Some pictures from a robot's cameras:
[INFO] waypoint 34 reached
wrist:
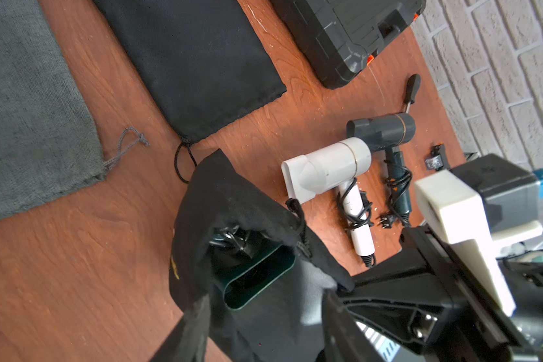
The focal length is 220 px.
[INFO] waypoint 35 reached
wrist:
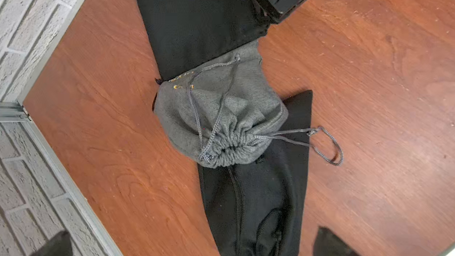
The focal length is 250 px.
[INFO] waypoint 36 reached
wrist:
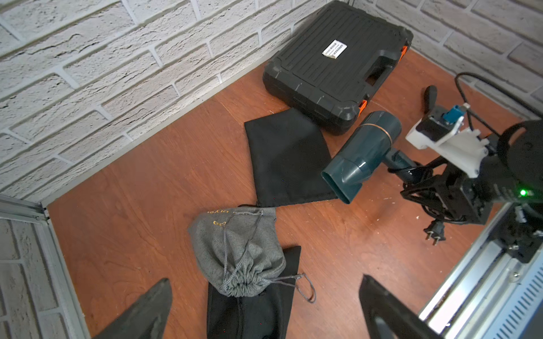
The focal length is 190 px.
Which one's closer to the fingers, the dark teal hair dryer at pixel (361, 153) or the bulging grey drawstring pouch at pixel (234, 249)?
Go with the bulging grey drawstring pouch.

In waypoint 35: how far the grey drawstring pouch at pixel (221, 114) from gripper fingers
It measures 242 mm.

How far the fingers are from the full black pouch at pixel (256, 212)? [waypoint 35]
Around 254 mm to the full black pouch at pixel (256, 212).

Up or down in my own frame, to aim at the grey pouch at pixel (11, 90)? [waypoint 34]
Needs to go up.

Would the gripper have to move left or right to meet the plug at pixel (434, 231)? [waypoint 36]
Hmm, right.

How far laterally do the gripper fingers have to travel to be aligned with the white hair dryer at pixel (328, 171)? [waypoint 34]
Around 94 mm right.

